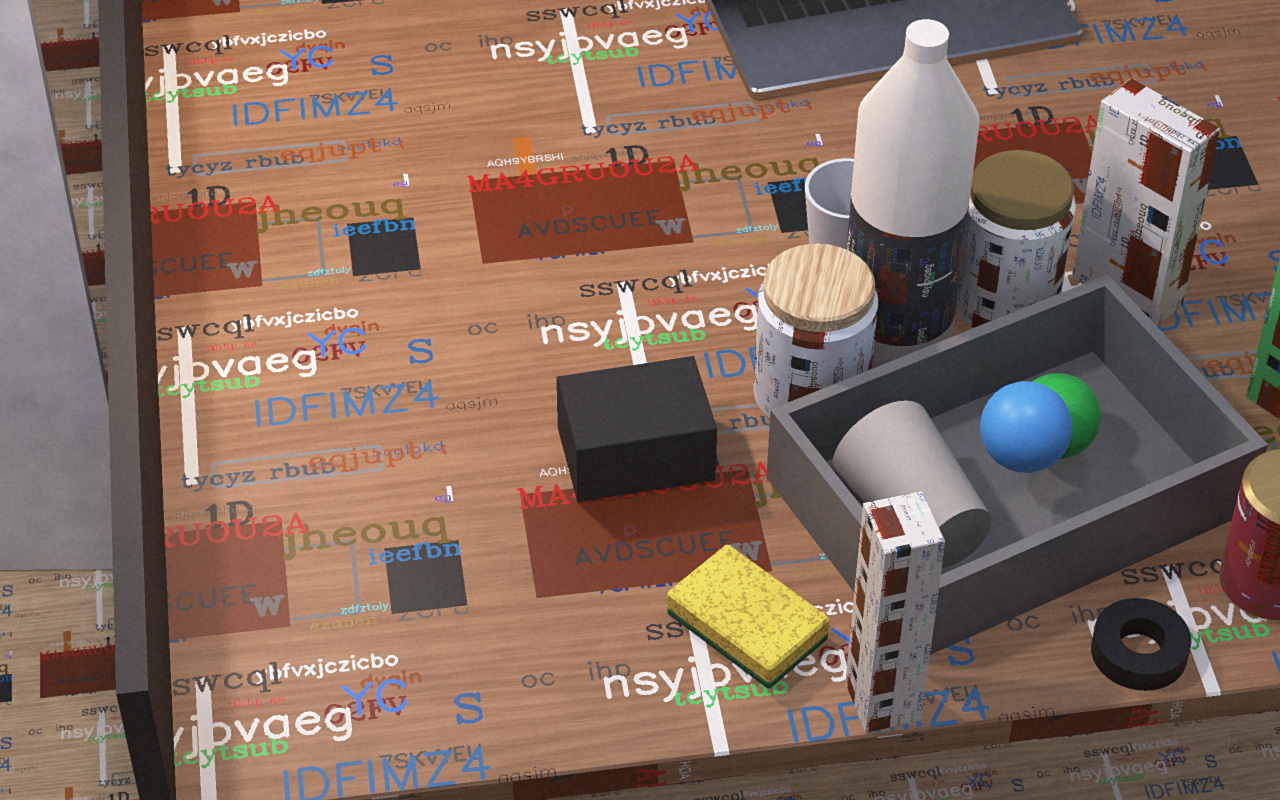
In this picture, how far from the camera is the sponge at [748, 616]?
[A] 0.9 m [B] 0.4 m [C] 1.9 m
[C] 1.9 m
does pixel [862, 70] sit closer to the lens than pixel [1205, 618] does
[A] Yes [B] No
[B] No
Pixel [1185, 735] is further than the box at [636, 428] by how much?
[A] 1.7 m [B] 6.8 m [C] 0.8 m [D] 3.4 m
[C] 0.8 m
